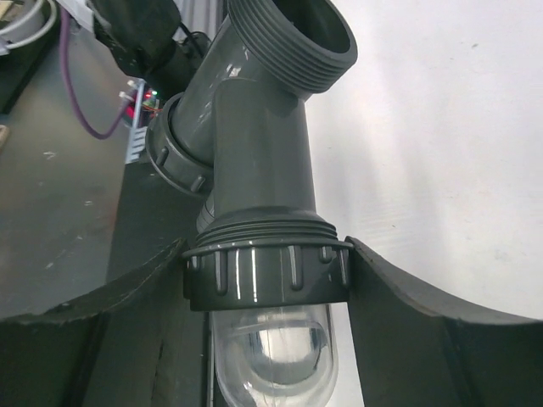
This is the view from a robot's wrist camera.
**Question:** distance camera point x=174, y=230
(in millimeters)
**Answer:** Close to 373 millimeters.

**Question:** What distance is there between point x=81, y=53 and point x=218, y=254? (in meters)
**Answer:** Best guess: 0.658 meters.

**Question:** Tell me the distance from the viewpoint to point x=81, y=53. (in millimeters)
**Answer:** Close to 595 millimeters.

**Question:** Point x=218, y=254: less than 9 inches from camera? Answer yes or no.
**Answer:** yes

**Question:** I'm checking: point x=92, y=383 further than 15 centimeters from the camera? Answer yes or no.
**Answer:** no

